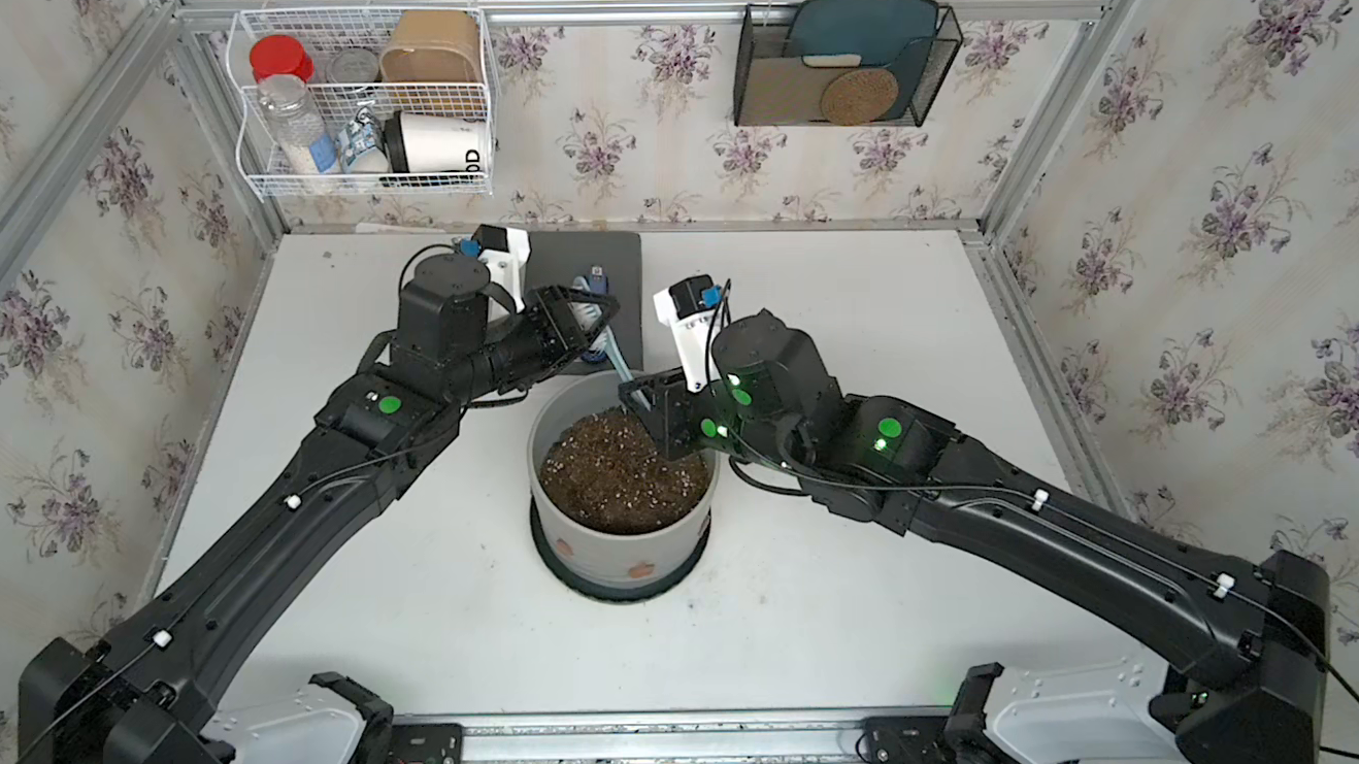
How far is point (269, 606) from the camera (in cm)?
45.2
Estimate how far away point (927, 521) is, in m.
0.482
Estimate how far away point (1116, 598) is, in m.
0.437
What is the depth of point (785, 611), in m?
0.852
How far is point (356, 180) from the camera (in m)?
0.985
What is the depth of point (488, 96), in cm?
94.2
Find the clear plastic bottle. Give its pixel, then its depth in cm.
(293, 126), 92.5 cm
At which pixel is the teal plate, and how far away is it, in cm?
(896, 40), 95.3 cm
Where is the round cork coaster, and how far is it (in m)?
(852, 96), 0.987 m
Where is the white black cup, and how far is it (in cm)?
(416, 142), 95.0 cm
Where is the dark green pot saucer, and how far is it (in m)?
(615, 592), 0.834 m
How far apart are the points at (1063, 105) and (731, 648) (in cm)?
87.0
